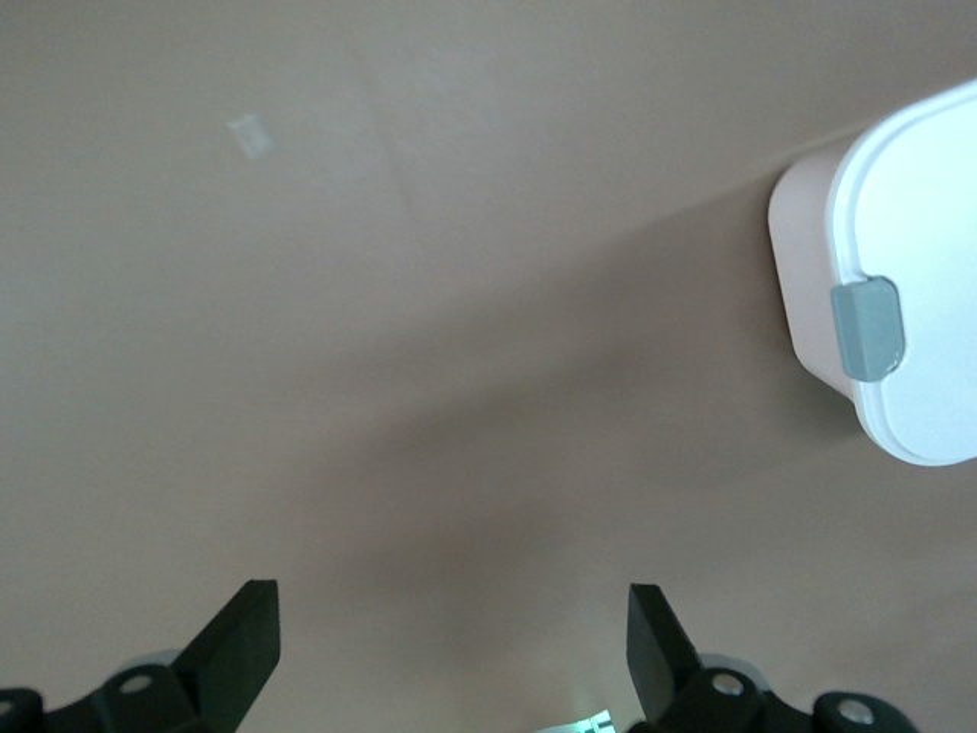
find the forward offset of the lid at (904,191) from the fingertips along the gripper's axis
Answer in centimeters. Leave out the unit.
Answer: 19.3
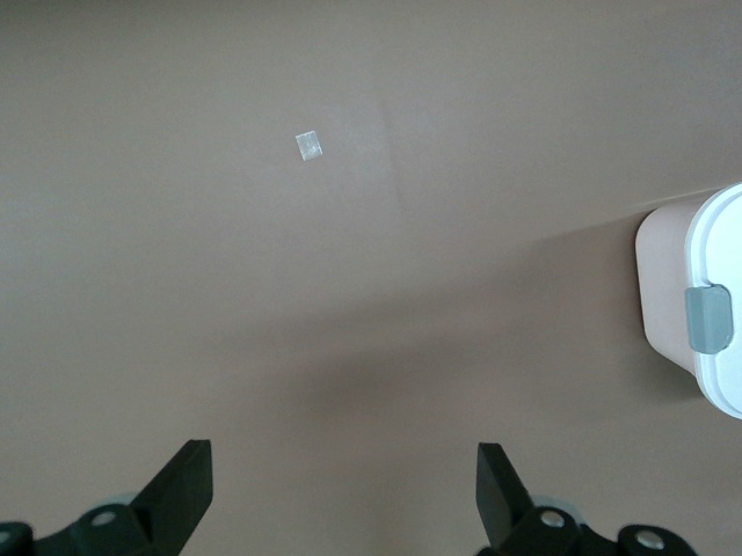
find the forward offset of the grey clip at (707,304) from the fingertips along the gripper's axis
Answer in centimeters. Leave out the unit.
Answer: 25.4
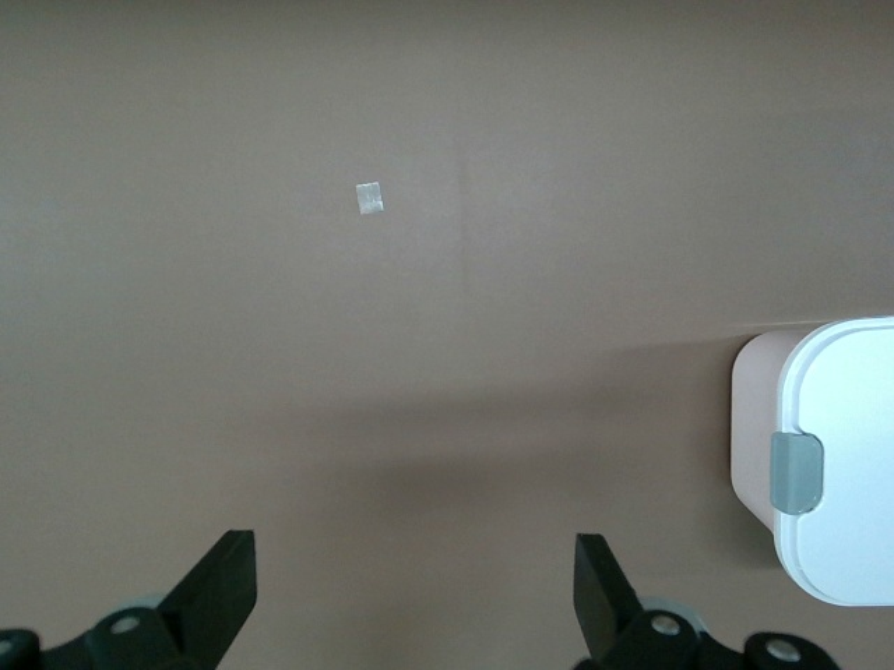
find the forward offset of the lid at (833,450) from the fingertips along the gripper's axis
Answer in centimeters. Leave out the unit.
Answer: 25.6
